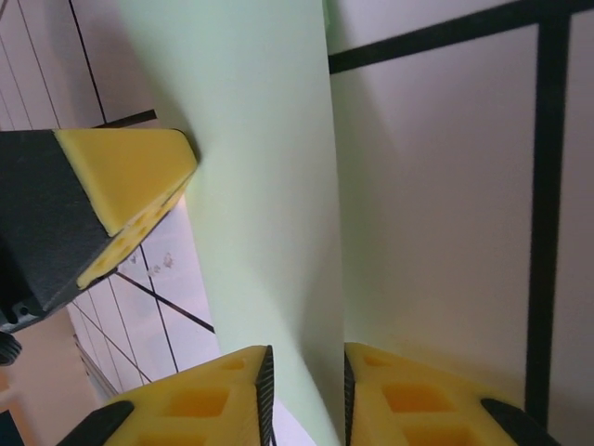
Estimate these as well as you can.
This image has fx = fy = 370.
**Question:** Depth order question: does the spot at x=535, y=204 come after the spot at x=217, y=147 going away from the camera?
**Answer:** No.

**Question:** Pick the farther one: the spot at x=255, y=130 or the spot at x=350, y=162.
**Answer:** The spot at x=255, y=130.

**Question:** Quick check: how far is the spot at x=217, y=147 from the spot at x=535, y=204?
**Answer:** 94 mm.

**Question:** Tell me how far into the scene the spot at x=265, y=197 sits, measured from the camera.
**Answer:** 111 mm.

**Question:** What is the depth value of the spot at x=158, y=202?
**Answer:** 124 mm.

